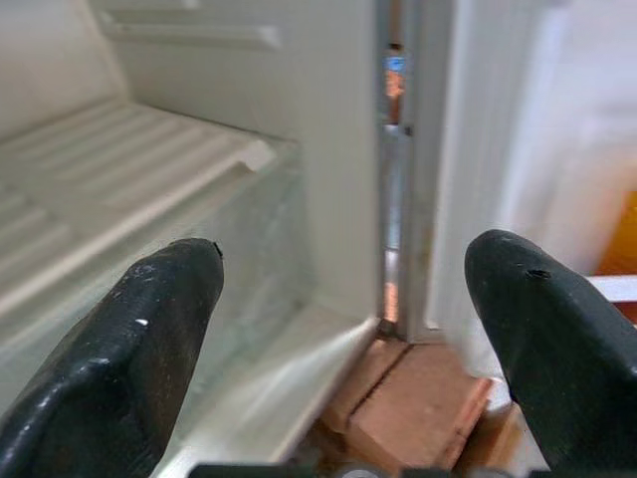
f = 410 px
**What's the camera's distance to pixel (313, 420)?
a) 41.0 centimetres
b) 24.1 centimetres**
a

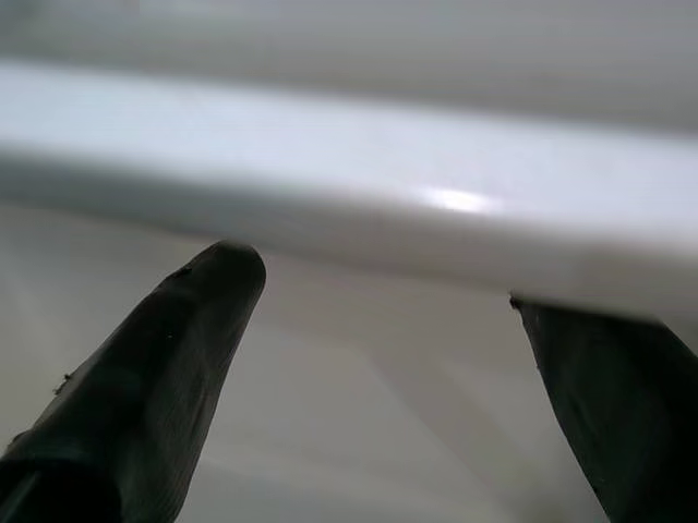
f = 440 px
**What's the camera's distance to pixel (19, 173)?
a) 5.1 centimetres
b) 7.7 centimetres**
b

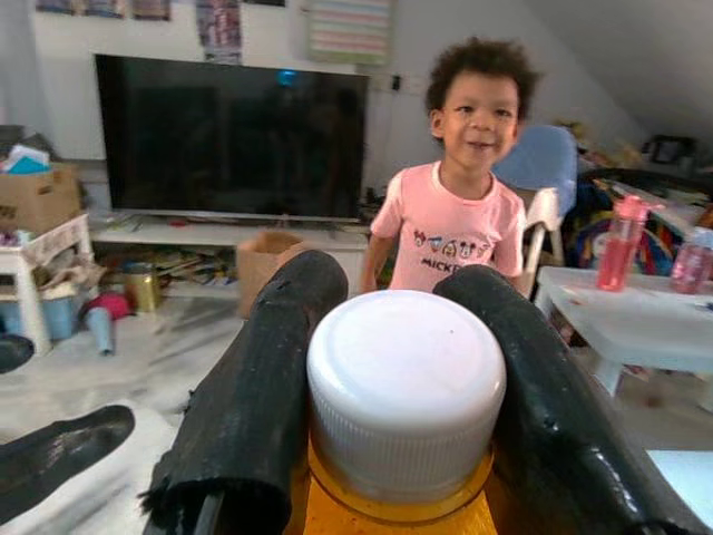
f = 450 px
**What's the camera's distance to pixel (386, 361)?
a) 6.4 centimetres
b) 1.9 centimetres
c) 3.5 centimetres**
a

